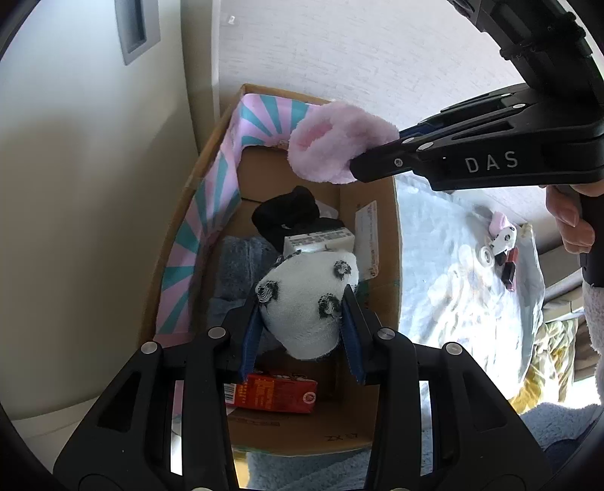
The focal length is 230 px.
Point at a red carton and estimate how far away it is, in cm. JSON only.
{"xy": [275, 392], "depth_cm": 16.6}
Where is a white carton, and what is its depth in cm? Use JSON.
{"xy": [321, 241], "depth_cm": 21.3}
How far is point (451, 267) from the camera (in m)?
0.31
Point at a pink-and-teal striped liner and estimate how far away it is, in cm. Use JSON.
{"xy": [199, 226], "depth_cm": 19.4}
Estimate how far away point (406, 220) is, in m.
0.33
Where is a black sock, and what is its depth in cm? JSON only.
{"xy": [287, 215], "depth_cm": 22.5}
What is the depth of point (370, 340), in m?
0.08
